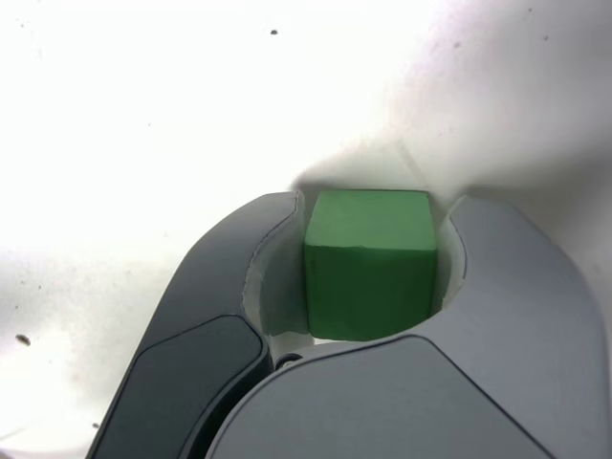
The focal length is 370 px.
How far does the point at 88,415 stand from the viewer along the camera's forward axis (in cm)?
29.7

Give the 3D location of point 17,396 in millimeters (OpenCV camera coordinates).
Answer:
(-233, 136, 302)

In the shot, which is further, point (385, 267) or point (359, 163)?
point (359, 163)

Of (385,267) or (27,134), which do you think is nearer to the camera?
(385,267)

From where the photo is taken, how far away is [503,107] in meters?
0.122

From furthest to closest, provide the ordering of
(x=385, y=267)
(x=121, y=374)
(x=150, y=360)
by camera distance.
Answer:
1. (x=121, y=374)
2. (x=385, y=267)
3. (x=150, y=360)

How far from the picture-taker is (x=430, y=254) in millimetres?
108

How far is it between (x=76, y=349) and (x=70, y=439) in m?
0.144

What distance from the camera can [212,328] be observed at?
0.073 meters

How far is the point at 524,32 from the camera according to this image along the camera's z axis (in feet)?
0.361

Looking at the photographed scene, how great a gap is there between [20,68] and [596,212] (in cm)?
22.7

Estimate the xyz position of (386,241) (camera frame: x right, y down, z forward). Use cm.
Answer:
(2.5, 0.3, 11.2)

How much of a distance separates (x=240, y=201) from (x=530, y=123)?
11.2cm

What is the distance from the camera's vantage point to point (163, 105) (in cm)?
14.5

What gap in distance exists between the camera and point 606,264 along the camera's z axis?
144 mm

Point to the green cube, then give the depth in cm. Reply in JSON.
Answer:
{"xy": [372, 267], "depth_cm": 11.3}

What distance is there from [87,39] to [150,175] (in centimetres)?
5.5

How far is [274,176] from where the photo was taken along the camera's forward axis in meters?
0.151
